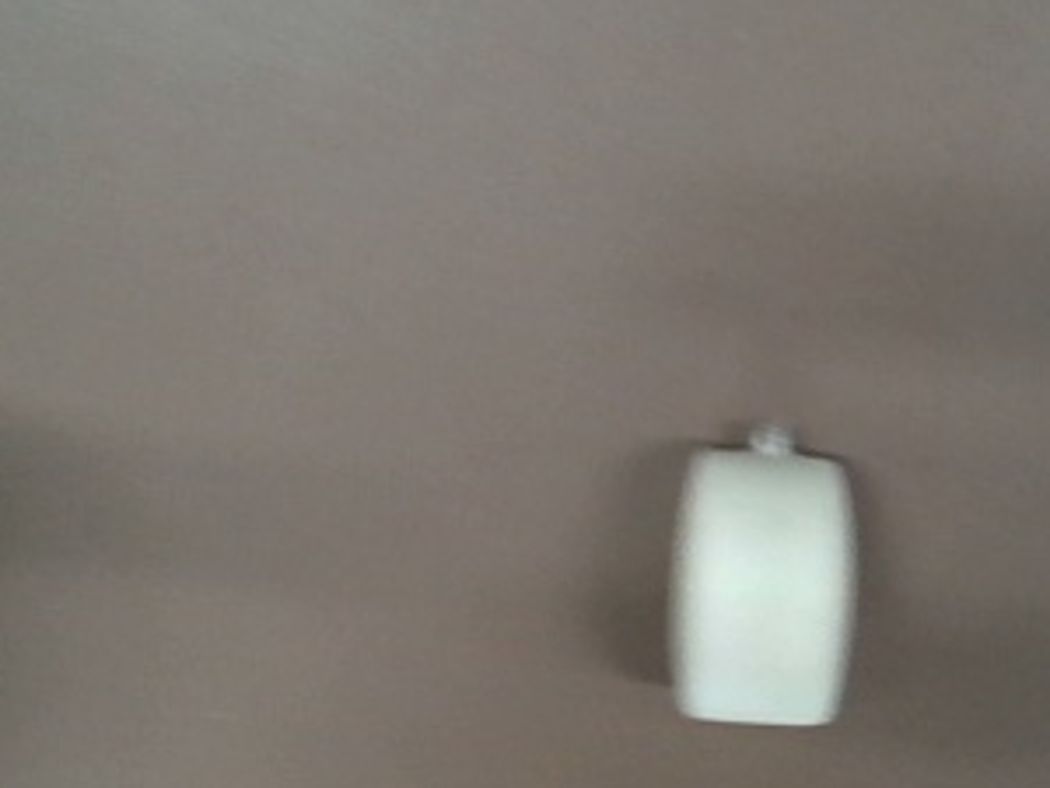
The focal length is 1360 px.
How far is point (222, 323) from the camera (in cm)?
31.2
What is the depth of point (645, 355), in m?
0.312
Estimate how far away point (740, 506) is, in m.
0.296
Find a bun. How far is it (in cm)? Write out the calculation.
Pixel: (761, 586)
Edges: (756, 722), (773, 429)
Size in pixels = √((773 − 756)² + (722 − 429)²) = 293 px
Real size ≈ 6.8 cm
Distance from the camera = focal length × real size / size in pixels = 1360 × 6.8 / 293 = 31.6 cm
